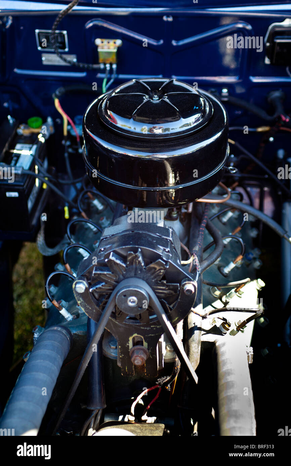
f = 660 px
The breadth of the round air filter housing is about 18.8 centimetres.
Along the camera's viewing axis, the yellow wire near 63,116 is 128.0 centimetres out.
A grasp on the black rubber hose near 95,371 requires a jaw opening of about 1.9 centimetres.
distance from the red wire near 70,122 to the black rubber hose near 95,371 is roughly 56.2 centimetres
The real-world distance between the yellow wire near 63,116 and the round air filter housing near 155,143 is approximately 48.0 centimetres.
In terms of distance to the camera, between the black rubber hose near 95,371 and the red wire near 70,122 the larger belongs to the red wire.
